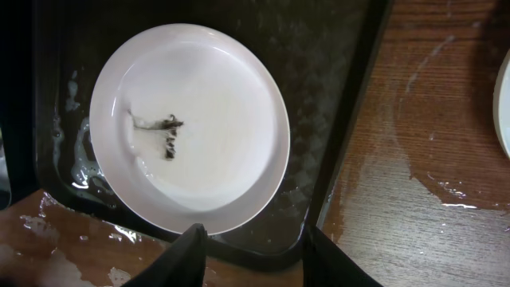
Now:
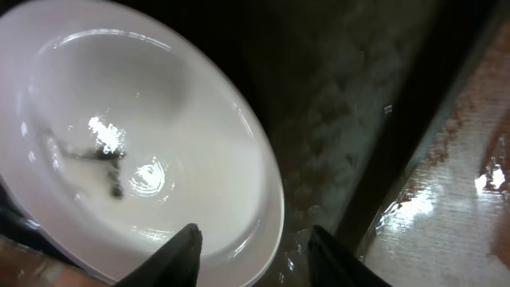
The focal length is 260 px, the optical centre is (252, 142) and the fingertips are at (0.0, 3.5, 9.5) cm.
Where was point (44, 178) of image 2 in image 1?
[116, 152]
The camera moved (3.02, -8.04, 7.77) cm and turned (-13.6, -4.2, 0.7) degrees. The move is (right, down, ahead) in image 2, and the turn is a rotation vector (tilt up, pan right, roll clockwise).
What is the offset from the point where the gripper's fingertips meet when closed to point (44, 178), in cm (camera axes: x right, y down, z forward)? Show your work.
Same point in image 1: (116, 152)
Lens distortion: small
Without the rotation = (116, 152) rotated by (13.6, 4.2, -0.7) degrees = (137, 92)
Shift in x = 137 − 44 = 93 px
Pixels from centre = 137 − 252 = -115 px
Depth = (focal length × move right − pixels from centre × move ahead) ÷ shift = (260 × 3.02 − (-115) × 7.77) ÷ 93 = (785.2 − (-893.55)) ÷ 93 = 1678.75 ÷ 93 = 18.1 cm
Right of the camera ≈ -14.7 cm
Down from the camera ≈ 2.5 cm
From the fingertips = (right, down, depth) − fingertips = (-14.7, 2.5, 18.1) − (0.0, 3.5, 9.5) = (-14.7, -1.0, 8.6) cm
Is that point where the fingertips would close? no
